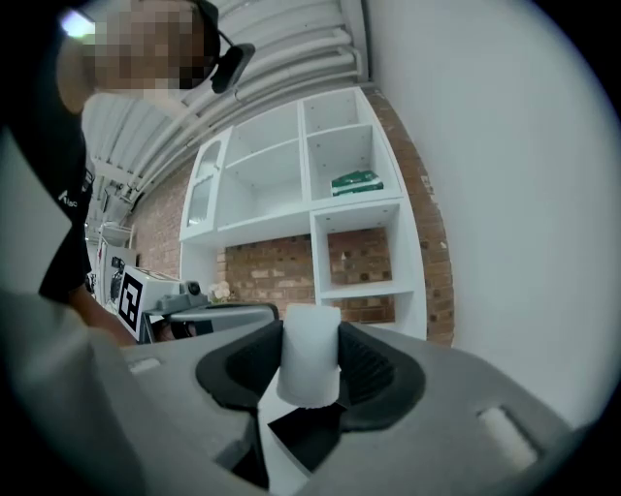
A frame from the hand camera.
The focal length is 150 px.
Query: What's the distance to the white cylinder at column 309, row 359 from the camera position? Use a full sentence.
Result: From where the picture was taken, the white cylinder at column 309, row 359 is about 3.4 inches away.
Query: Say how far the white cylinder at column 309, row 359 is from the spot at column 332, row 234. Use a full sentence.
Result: A straight line from the white cylinder at column 309, row 359 to the spot at column 332, row 234 would be 27.2 inches long.
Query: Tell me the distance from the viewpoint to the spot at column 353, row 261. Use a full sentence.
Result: The scene depth at the spot at column 353, row 261 is 27.8 inches.
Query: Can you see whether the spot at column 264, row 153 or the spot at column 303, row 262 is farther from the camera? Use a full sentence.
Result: Depth comparison of the spot at column 264, row 153 and the spot at column 303, row 262: the farther is the spot at column 303, row 262.
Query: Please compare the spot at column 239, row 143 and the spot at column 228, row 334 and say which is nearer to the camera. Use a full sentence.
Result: From the camera's viewpoint, the closer of the spot at column 239, row 143 and the spot at column 228, row 334 is the spot at column 228, row 334.
